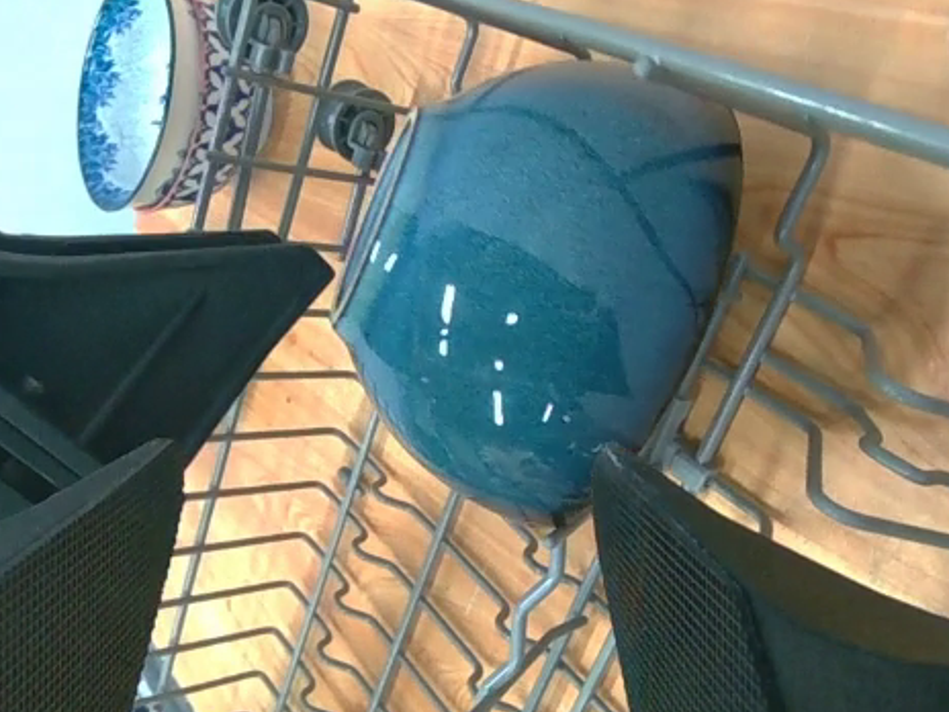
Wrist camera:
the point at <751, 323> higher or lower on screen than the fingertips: higher
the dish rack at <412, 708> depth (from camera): 36.3 centimetres
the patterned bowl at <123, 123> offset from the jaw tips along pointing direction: 31.8 centimetres
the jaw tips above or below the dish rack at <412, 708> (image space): above
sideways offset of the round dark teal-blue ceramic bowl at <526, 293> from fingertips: right by 2.8 centimetres
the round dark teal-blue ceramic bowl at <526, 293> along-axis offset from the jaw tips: 4.6 centimetres
